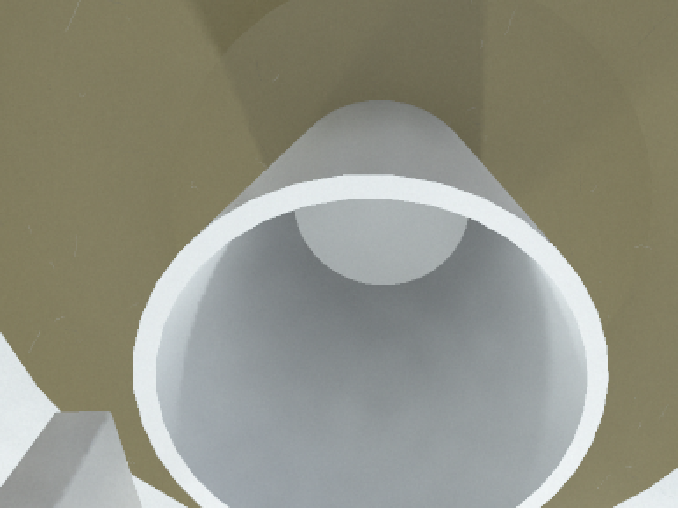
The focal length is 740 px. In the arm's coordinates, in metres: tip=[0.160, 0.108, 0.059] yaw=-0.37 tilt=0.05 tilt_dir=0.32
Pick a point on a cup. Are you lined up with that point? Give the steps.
Cup: pixel (371, 350)
Going straight down, the gripper lands at: (422, 259)
Offset right in the picture ≈ -0.013 m
Offset up in the picture ≈ -0.009 m
Picture right, in the arm's axes = (cos(yaw), sin(yaw)) = (cos(-0.37), sin(-0.37)) = (0.932, -0.362)
Picture up, in the arm's axes = (-sin(yaw), cos(yaw)) = (0.362, 0.932)
Move = offset right × picture right + offset up × picture up = -0.013 × (0.932, -0.362) + (-0.009) × (0.362, 0.932) = (-0.015, -0.004) m
Target = tip + move = (0.160, 0.108) + (-0.015, -0.004) = (0.145, 0.104) m
Distance to move = √((-0.015)² + (-0.004)²) = 0.016 m
Lined up (within 0.02 m)? 0.016 < 0.02, so yes
